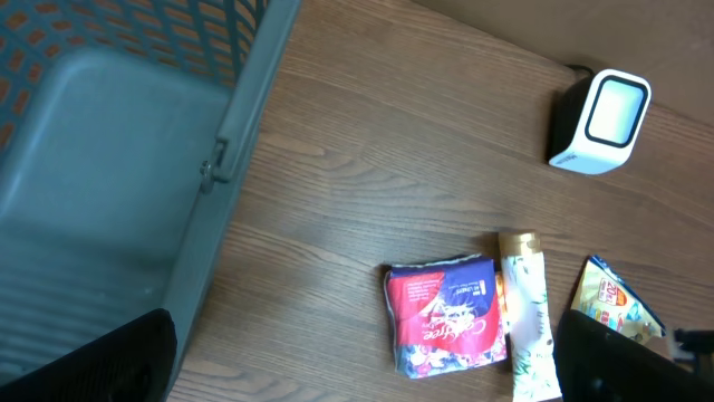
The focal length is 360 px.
my fingertips and the gold cap at 519,243, less than 0.7 meters apart? Yes.
